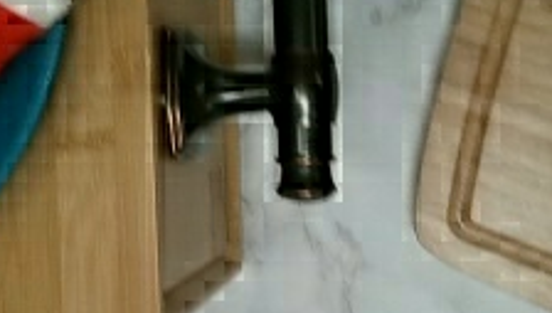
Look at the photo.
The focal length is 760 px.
the handle at column 299, row 57 depth value:
0.29 m
sensor-to-point at column 70, row 171 distance:
0.27 m
the point at column 134, row 3 depth estimate:
0.26 m
distance camera to the point at column 326, row 131:
0.29 m
the point at column 324, row 117-the point at column 6, row 57 closer to camera:
the point at column 6, row 57
